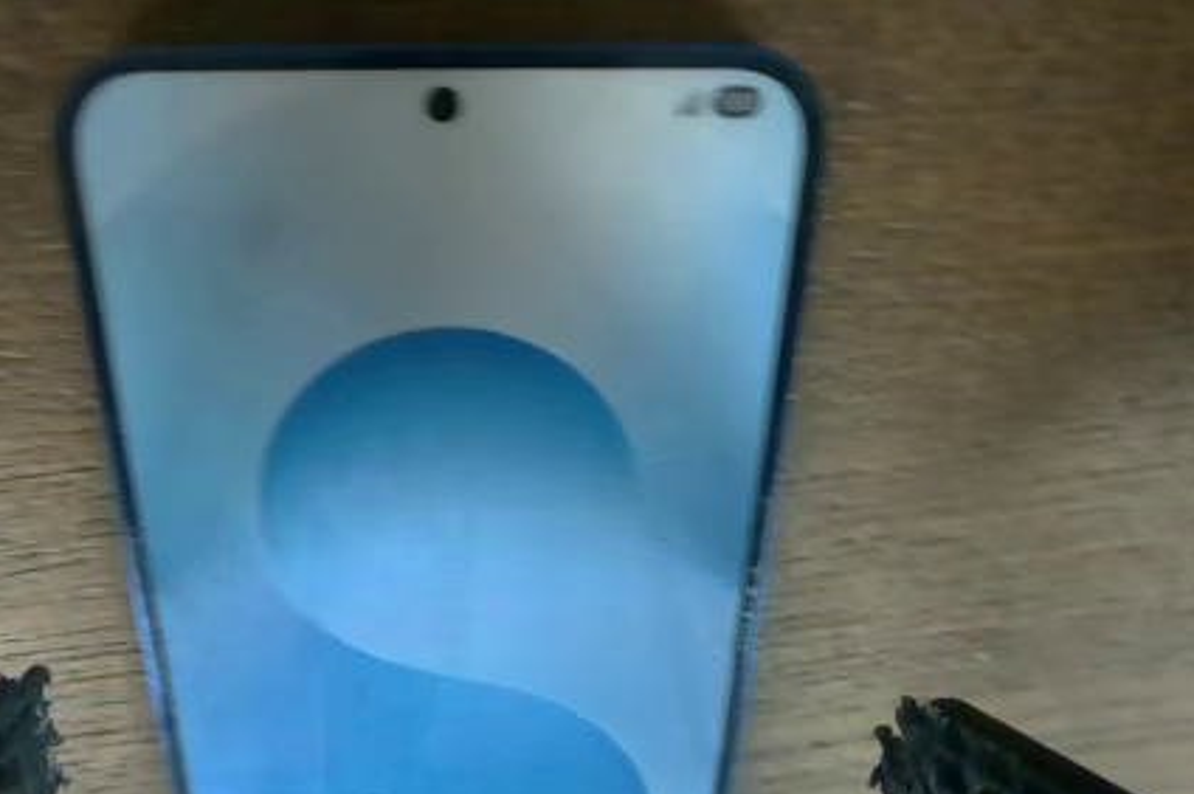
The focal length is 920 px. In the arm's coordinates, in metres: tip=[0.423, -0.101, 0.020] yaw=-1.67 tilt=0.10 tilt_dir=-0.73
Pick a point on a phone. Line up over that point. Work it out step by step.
Phone: at (440, 254)
Going straight down, the gripper lands at: (473, 632)
Gap right in the picture ≈ -0.003 m
Gap up in the picture ≈ 0.047 m
Picture right, in the arm's axes = (cos(yaw), sin(yaw)) = (cos(-1.67), sin(-1.67)) = (-0.099, -0.995)
Picture up, in the arm's axes = (-sin(yaw), cos(yaw)) = (0.995, -0.099)
Move = gap right * picture right + gap up * picture up = -0.003 * (-0.099, -0.995) + 0.047 * (0.995, -0.099) = (0.047, -0.002) m
Target = tip + move = (0.423, -0.101) + (0.047, -0.002) = (0.470, -0.103) m
Distance to move = sqrt(0.047^2 + (-0.002)^2) = 0.047 m
Lined up before the move (within 0.02 m)? 0.047 >= 0.02, so no
